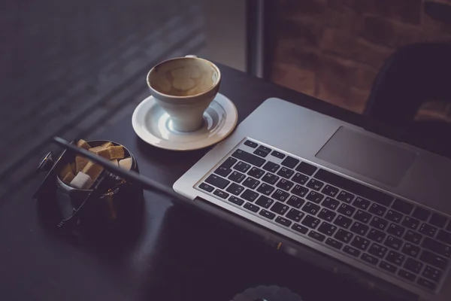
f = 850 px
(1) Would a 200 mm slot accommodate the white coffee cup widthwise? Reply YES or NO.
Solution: YES.
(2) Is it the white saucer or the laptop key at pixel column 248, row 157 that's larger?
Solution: the white saucer
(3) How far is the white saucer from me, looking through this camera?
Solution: Estimated at 1090 mm.
